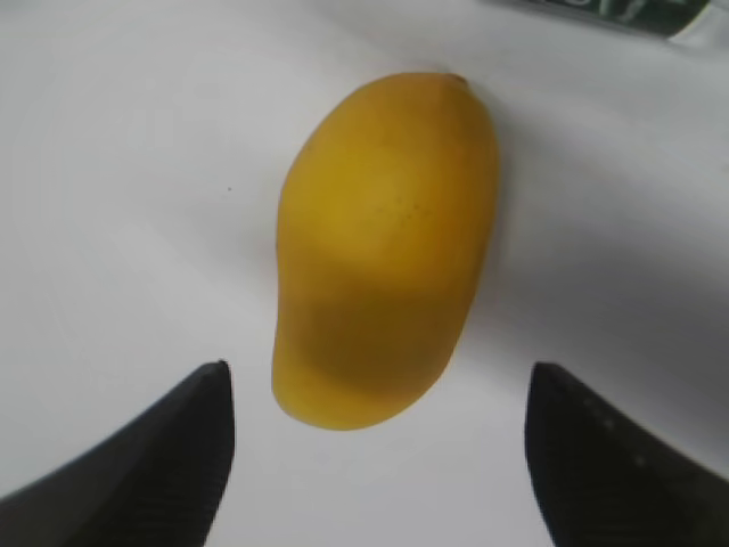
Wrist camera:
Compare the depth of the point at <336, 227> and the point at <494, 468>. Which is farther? The point at <494, 468>.
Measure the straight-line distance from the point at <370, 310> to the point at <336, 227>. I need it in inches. 1.0 in.
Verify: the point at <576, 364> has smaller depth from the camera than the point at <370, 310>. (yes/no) No.
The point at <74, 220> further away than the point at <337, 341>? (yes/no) Yes.
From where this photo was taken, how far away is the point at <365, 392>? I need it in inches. 6.5 in.
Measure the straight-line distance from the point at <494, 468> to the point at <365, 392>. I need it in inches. 3.4 in.
